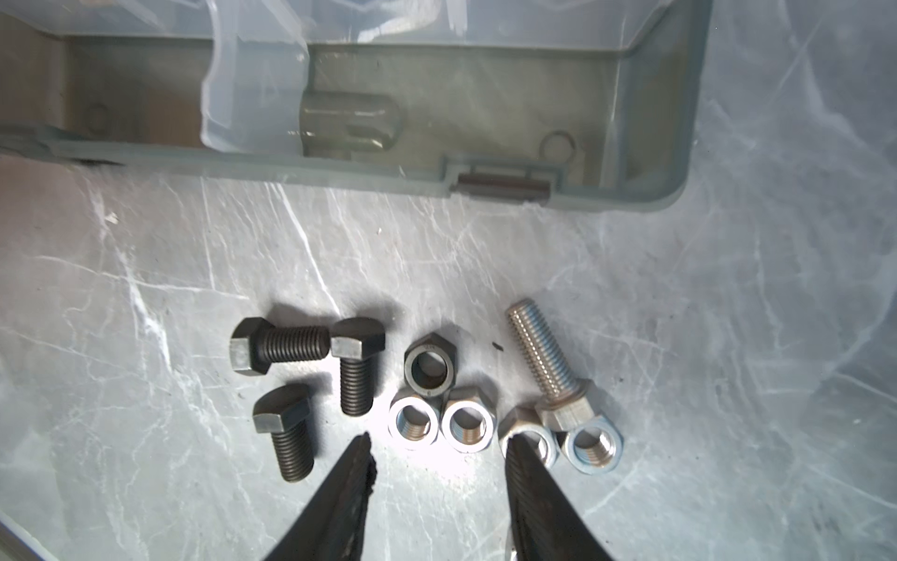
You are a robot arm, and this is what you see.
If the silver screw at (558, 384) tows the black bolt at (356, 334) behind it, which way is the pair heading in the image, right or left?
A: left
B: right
B
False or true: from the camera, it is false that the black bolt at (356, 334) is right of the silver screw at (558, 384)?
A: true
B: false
A
